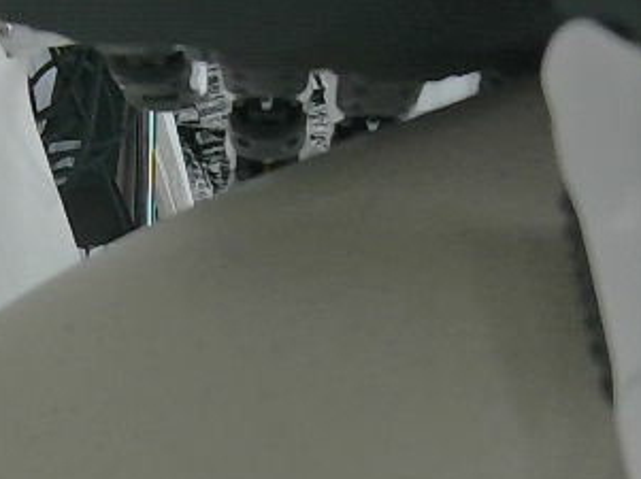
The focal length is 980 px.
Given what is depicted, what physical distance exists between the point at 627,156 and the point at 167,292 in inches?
2.41

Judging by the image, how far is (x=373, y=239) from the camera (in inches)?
4.43

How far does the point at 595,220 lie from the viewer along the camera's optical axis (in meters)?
0.082

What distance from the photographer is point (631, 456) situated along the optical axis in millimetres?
84

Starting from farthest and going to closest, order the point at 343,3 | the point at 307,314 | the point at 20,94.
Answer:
the point at 20,94 > the point at 307,314 > the point at 343,3

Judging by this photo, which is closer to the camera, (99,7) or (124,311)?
(99,7)

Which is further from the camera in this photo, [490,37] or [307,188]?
[307,188]

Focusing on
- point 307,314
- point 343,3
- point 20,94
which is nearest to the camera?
point 343,3

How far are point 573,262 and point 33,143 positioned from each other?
1.815 ft

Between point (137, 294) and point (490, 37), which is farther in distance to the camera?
point (137, 294)

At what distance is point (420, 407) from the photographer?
105 mm

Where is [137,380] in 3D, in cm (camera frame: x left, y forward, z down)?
(2.2, 11.8, 1.7)

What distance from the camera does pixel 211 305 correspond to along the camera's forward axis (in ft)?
0.380

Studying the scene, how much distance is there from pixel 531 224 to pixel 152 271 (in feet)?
0.153

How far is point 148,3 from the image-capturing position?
87 mm

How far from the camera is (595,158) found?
8.0 cm

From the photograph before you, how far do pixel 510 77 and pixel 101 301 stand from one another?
57mm

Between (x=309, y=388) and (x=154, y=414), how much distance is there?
2.0 cm

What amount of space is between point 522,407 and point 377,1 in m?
0.045

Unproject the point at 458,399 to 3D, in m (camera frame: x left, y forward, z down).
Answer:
(-0.015, 0.104, 0.017)

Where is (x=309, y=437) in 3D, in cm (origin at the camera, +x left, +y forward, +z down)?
(0.1, 10.9, 2.2)

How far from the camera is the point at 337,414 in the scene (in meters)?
0.108

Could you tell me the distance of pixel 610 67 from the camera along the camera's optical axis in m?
0.076
